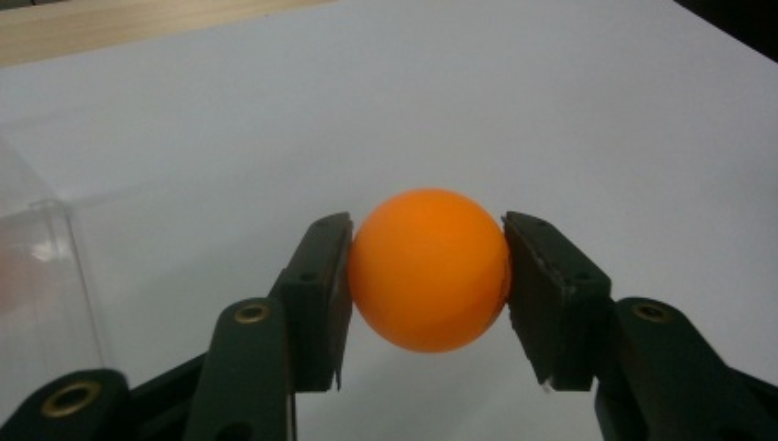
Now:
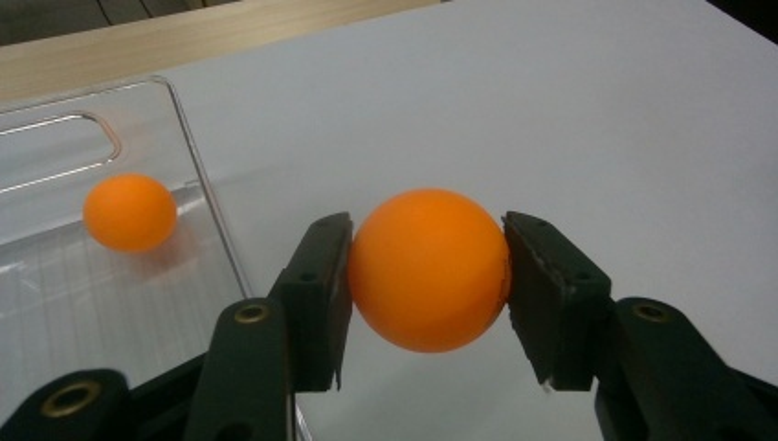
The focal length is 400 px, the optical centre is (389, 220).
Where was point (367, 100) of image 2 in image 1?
[284, 100]
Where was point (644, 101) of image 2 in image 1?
[606, 99]
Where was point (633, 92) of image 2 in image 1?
[594, 89]
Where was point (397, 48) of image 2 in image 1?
[325, 41]
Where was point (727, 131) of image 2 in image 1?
[696, 131]
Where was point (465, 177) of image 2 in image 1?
[396, 189]
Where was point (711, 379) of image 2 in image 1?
on the gripper
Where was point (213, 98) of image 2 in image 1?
[90, 99]
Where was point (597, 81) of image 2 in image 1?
[553, 77]
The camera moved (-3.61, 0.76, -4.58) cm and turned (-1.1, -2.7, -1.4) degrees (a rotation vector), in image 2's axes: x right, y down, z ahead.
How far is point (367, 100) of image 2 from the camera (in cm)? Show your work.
Same point in image 1: (284, 100)
Lens distortion: small
With the camera's turn undone = (284, 100) rotated by (1.1, 2.7, 1.4) degrees = (306, 91)
Disparity in x = 306 - 367 = -61 px
Pixels from centre = 306 - 389 = -83 px
Depth = (focal length * move right - pixels from centre * move ahead) / disparity = (400 * (-3.61) - (-83) * (-4.58)) / (-61) = (-1444 - 380.14) / (-61) = -1824.14 / (-61) = 29.9 cm
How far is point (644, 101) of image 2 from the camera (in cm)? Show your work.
Same point in image 1: (606, 99)
Lens distortion: small
With the camera's turn undone = (606, 99) rotated by (1.1, 2.7, 1.4) degrees = (636, 93)
Disparity in x = 636 - 644 = -8 px, too small to triangulate
Depth ≈ 33.5 cm
